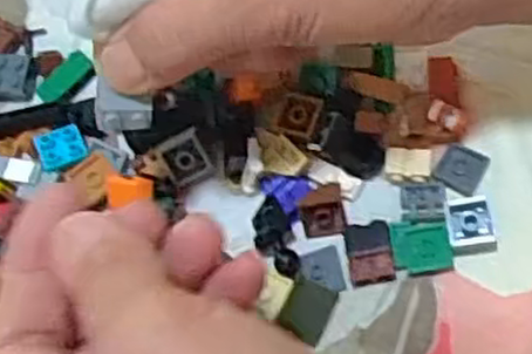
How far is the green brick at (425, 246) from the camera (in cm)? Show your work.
Opposite edges: (391, 249), (452, 249)
Actual span: about 2.1 cm
Span in pixels = 452 - 391 = 61 px
Focal length: about 850 px
Distance from the camera = focal length * actual span / span in pixels = 850 * 2.1 / 61 = 29.3 cm
